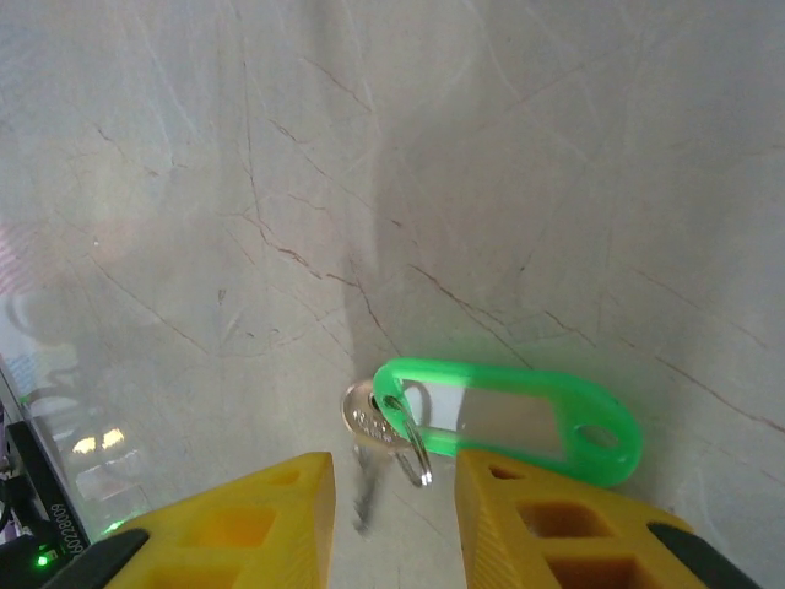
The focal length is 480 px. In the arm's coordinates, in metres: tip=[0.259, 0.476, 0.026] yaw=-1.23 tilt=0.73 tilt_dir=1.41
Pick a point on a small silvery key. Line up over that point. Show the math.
Small silvery key: at (377, 442)
Spot straight below the gripper: (423, 459)
Offset right in the picture ≈ -0.014 m
Offset up in the picture ≈ 0.001 m
Picture right, in the arm's axes = (cos(yaw), sin(yaw)) = (cos(-1.23), sin(-1.23)) = (0.334, -0.942)
Picture up, in the arm's axes = (-sin(yaw), cos(yaw)) = (0.942, 0.334)
Move = offset right × picture right + offset up × picture up = -0.014 × (0.334, -0.942) + 0.001 × (0.942, 0.334) = (-0.004, 0.014) m
Target = tip + move = (0.259, 0.476) + (-0.004, 0.014) = (0.255, 0.490) m
Length of the move = √((-0.004)² + 0.014²) = 0.015 m
Lined up already (within 0.02 m)? 0.015 < 0.02, so yes
